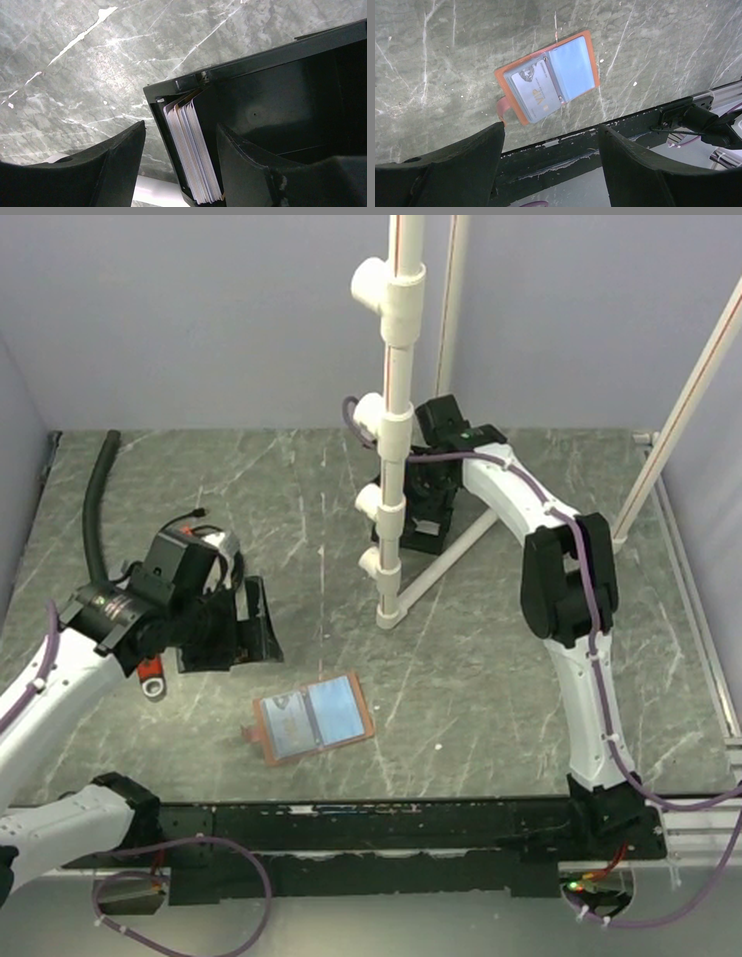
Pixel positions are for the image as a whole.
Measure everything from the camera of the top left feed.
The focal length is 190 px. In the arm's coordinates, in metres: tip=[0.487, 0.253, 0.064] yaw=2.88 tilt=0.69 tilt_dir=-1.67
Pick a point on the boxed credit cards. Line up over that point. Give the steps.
Boxed credit cards: at (190, 151)
Where the gripper would land: (179, 126)
Gap right in the image ≈ 0.009 m
Gap up in the image ≈ -0.018 m
Image right, in the arm's axes = (cos(yaw), sin(yaw)) = (cos(2.88), sin(2.88)) = (-0.966, 0.259)
Image up, in the arm's axes = (-sin(yaw), cos(yaw)) = (-0.259, -0.966)
Move = gap right × image right + gap up × image up = 0.009 × (-0.966, 0.259) + (-0.018) × (-0.259, -0.966) = (-0.004, 0.020) m
Target = tip + move = (0.487, 0.253) + (-0.004, 0.020) = (0.483, 0.273) m
Length of the move = √((-0.004)² + 0.020²) = 0.02040 m
Lined up to begin with (within 0.02 m)? 0.02040 ≥ 0.02, so no
